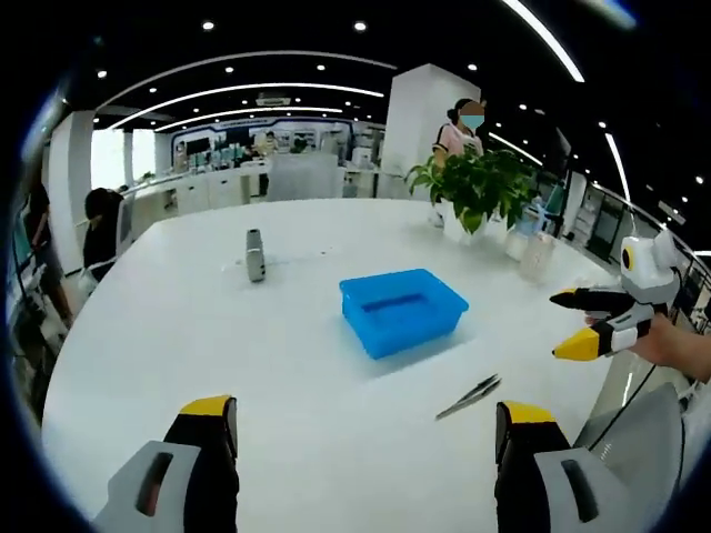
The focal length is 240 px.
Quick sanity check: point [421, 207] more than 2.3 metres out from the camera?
nope
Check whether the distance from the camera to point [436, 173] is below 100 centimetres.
yep
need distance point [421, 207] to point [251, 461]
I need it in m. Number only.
1.14
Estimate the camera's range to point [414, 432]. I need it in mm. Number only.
217
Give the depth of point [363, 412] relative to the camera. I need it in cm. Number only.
23
